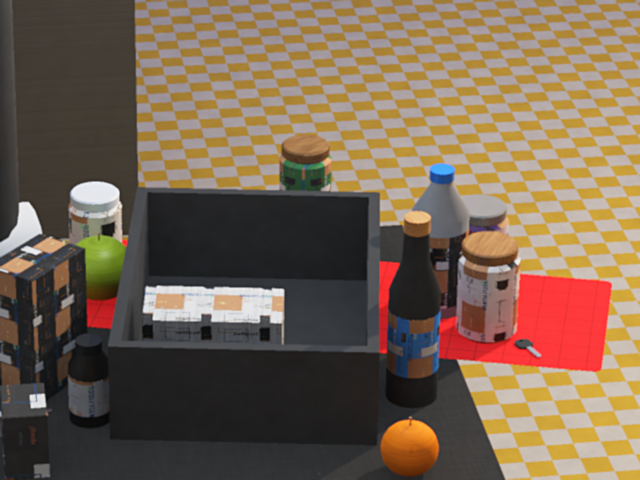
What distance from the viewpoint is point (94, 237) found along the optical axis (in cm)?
327.1

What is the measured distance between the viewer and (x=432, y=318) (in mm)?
3021

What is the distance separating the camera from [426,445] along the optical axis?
114.45 inches

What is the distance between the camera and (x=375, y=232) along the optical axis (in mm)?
3196

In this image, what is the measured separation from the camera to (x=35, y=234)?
3146 mm

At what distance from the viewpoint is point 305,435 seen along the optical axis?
2988 mm

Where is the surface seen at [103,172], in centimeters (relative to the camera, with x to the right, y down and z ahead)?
(-38.9, -12.1, 478.9)

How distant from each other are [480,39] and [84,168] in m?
1.23

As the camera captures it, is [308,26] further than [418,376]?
Yes

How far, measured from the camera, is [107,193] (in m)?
3.33

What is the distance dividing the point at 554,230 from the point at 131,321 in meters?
1.93

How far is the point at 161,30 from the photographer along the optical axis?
224.89 inches

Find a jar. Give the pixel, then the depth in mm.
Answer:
[488, 287], 3160 mm

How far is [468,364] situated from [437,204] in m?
1.29

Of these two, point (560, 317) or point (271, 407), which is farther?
point (560, 317)

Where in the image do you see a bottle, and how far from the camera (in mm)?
[88, 383], 2990 mm

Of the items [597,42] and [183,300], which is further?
[597,42]

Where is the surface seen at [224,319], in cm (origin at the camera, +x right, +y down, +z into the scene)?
(-10.9, 9.1, 305.5)

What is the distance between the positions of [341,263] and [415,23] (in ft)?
8.20
